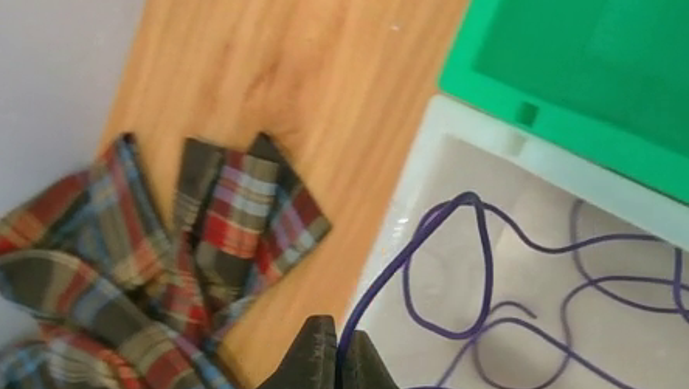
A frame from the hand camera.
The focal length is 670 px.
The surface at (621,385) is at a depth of 0.257 m.
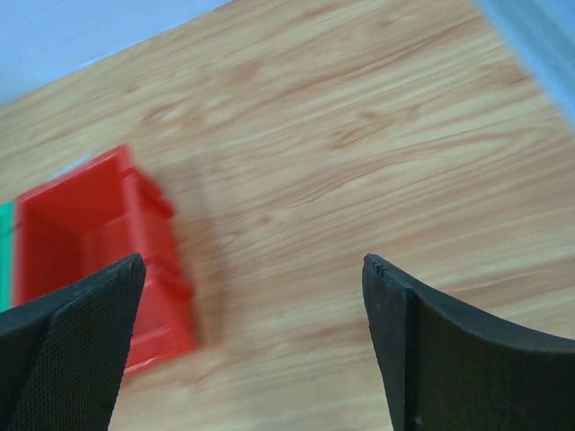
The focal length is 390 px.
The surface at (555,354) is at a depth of 0.051 m.
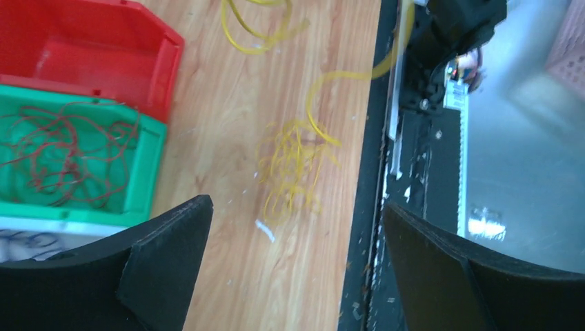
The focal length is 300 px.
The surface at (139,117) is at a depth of 0.320 m.
